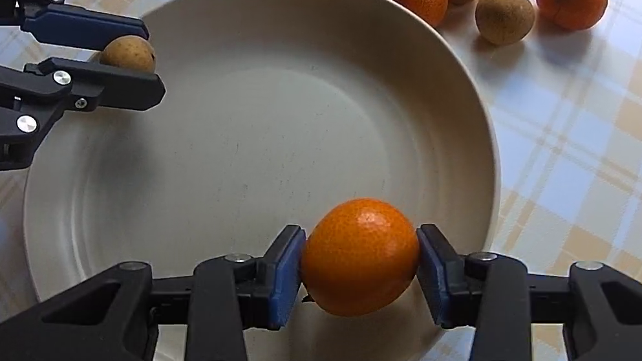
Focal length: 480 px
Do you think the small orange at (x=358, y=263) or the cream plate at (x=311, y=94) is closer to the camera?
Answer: The small orange.
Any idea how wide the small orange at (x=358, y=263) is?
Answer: 3.4 cm.
